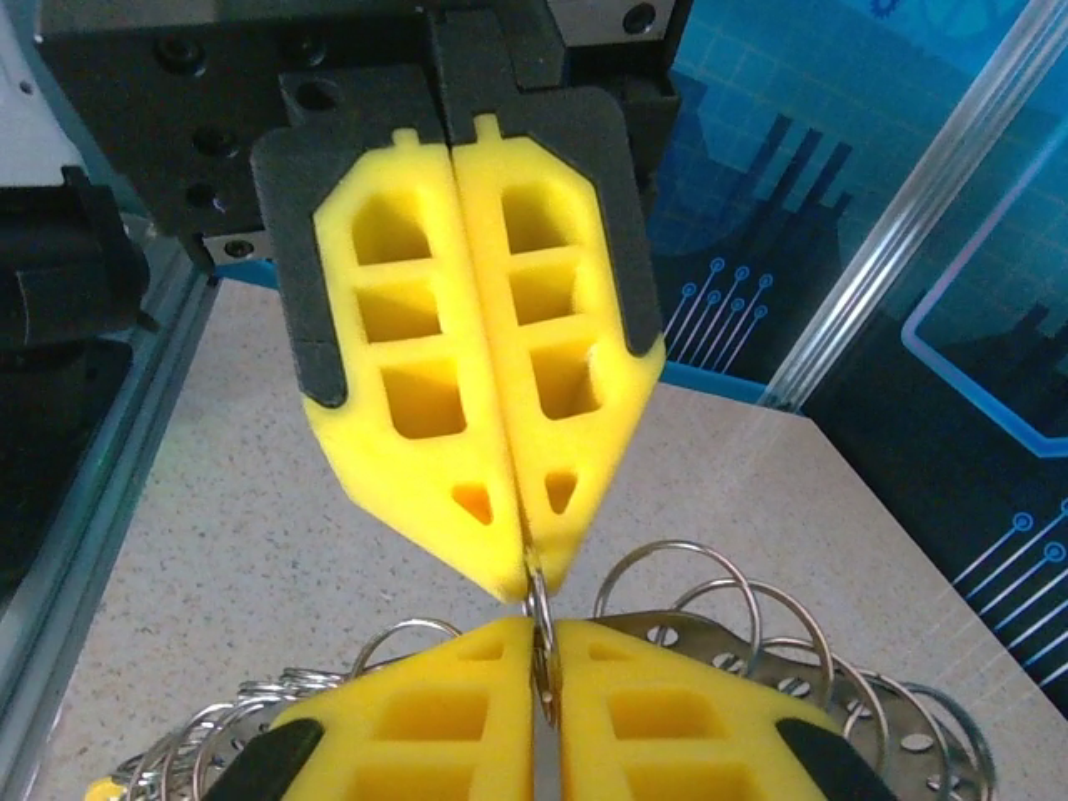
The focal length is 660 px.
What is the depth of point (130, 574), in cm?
32.7
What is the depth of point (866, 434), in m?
0.782
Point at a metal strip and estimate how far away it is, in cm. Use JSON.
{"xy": [1037, 40], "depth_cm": 65.3}
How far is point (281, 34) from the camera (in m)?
0.092
